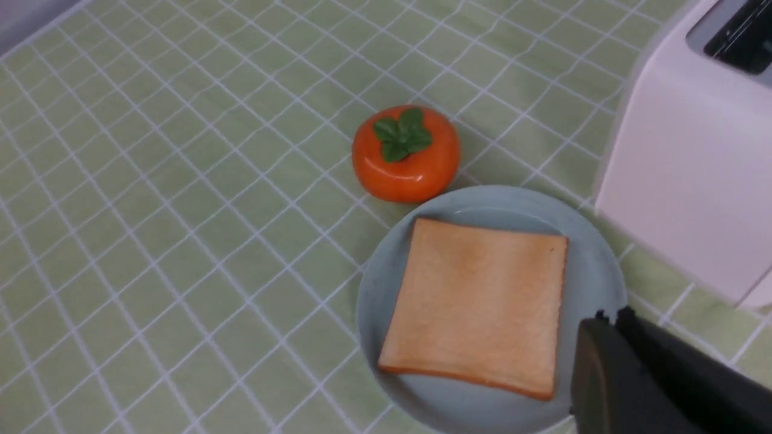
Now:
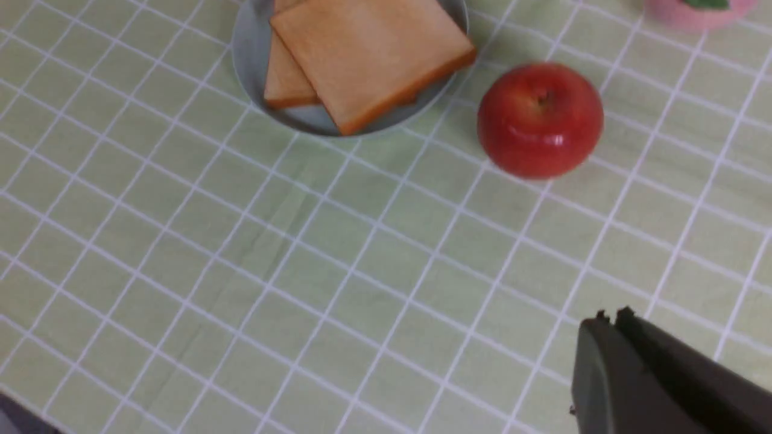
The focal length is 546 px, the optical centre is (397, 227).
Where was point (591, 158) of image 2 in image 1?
out of view
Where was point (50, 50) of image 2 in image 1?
[196, 229]
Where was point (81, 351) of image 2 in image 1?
out of view
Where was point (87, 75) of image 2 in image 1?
[220, 264]
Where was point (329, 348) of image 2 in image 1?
out of view
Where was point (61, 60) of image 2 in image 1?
[202, 243]
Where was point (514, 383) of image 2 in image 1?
out of view
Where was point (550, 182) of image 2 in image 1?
out of view
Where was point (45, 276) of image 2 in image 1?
out of view
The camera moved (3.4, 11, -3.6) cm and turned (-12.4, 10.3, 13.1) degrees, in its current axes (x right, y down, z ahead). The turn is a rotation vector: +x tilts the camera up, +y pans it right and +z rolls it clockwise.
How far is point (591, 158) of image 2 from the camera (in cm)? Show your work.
In image 1: out of view, so can't triangulate
Depth ≈ 40.0 cm
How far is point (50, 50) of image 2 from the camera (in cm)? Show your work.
In image 1: (196, 229)
Lens distortion: small
With the camera's turn undone = (196, 229) rotated by (12.4, -10.3, -13.1) degrees = (64, 168)
Parallax in y = 168 - 50 = 118 px
Pixels from centre = 168 - 227 = -59 px
Depth = (focal length × move down - pixels from centre × move ahead) / parallax = (546 × 11 - (-59) × (-3.6)) / 118 = (6006 - 212.4) / 118 = 5793.6 / 118 = 49.1 cm
